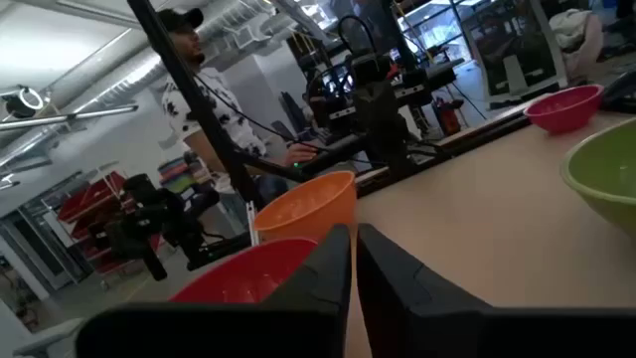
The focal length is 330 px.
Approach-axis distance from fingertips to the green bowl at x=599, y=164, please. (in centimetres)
21.6 centimeters

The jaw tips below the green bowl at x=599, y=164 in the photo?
Yes

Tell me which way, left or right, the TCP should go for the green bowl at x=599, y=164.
Right

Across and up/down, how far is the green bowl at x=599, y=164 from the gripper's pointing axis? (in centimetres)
Right 27.3 centimeters; down 4.3 centimeters

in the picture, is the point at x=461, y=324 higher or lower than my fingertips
Lower

